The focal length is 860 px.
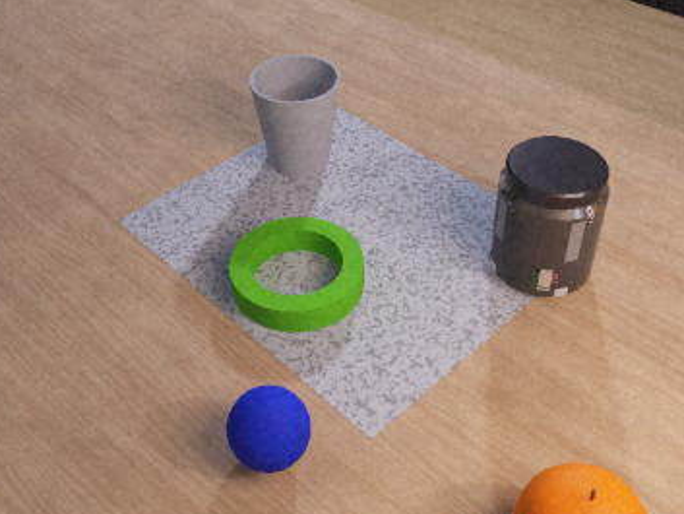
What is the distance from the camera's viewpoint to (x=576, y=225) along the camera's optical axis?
64.1cm

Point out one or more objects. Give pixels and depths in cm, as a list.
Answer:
- jar (549, 216): 63.7 cm
- cup (297, 123): 76.2 cm
- ball (268, 429): 55.2 cm

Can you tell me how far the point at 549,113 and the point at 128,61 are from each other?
48.0 centimetres

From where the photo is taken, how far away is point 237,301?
0.693 metres

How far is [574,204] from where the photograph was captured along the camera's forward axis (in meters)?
0.630

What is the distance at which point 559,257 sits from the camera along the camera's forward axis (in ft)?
2.171

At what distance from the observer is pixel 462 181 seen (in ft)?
2.654

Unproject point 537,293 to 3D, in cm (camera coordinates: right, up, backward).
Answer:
(15.6, -2.8, -69.1)

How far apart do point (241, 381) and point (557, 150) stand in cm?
29.9

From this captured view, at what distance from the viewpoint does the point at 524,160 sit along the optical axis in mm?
655

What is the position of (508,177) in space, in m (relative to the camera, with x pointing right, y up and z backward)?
(0.127, 0.062, -0.650)

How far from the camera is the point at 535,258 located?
66.7 cm

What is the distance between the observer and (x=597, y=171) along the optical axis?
644mm
